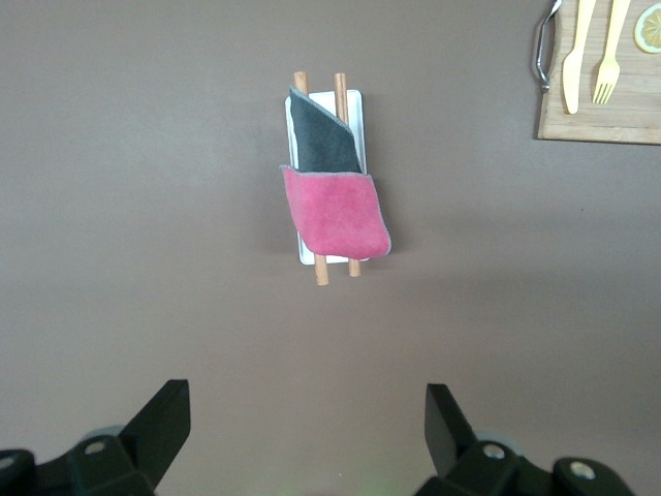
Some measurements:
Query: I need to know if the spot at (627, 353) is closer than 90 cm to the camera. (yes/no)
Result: yes
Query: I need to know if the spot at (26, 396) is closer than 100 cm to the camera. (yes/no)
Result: yes
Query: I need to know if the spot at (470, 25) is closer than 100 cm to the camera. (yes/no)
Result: yes
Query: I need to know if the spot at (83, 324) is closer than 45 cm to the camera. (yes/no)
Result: no
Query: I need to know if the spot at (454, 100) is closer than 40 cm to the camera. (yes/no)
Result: no
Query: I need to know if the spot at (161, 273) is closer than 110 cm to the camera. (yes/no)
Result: yes
